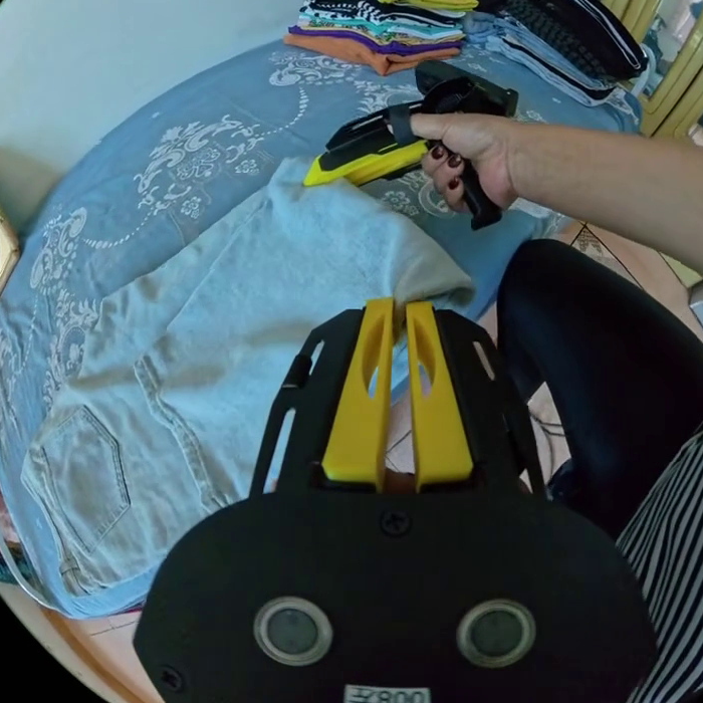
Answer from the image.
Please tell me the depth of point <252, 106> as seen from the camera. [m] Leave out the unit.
0.785
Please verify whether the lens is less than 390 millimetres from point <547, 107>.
Nope.
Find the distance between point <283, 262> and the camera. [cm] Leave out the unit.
57.7
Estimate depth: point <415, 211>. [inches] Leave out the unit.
23.8
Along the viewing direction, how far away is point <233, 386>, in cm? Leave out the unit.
52.8
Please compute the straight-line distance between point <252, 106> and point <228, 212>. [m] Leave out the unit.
0.542
